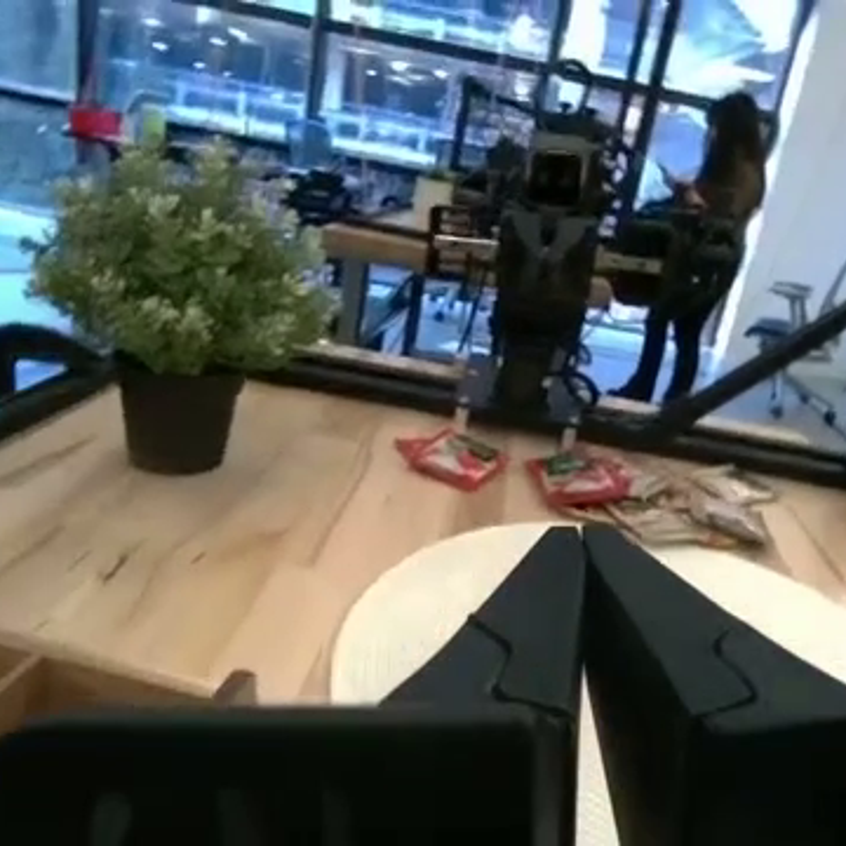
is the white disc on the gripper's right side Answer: No.
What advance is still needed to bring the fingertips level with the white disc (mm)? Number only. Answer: 290
